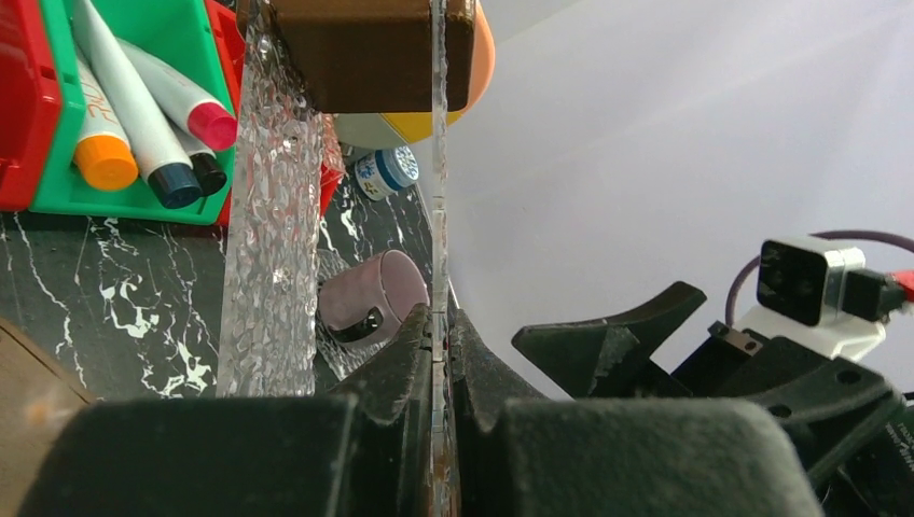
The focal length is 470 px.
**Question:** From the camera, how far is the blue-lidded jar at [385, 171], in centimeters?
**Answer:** 62.8 centimeters

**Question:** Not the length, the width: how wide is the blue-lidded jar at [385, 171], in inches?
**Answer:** 2.3 inches

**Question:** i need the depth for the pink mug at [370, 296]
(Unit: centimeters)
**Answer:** 44.2 centimeters

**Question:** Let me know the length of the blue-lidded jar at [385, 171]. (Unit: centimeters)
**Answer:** 8.6 centimeters

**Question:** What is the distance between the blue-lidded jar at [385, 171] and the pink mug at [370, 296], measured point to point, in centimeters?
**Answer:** 24.2 centimeters

